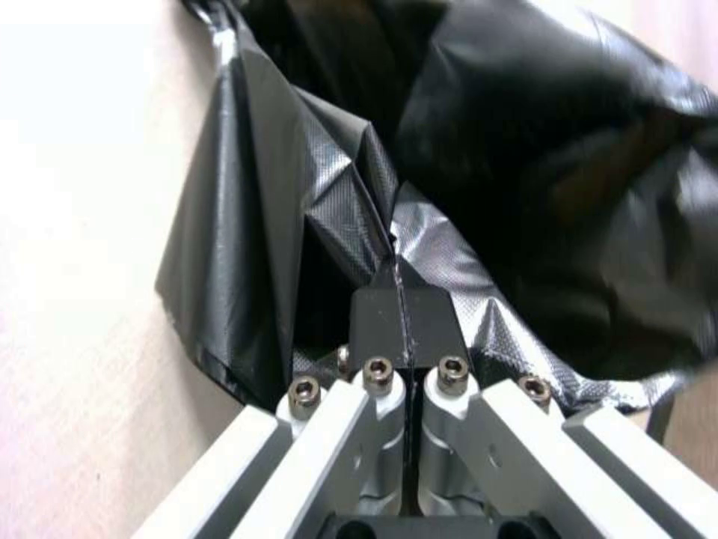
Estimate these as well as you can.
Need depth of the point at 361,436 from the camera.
8.9 centimeters

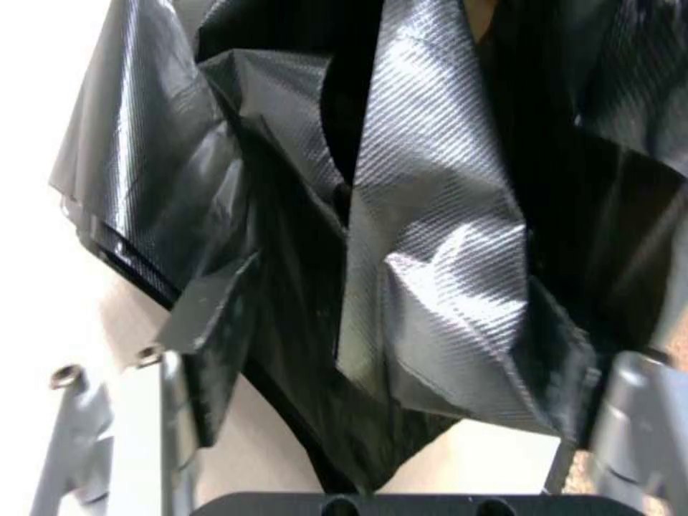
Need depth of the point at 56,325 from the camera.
19.4 centimeters

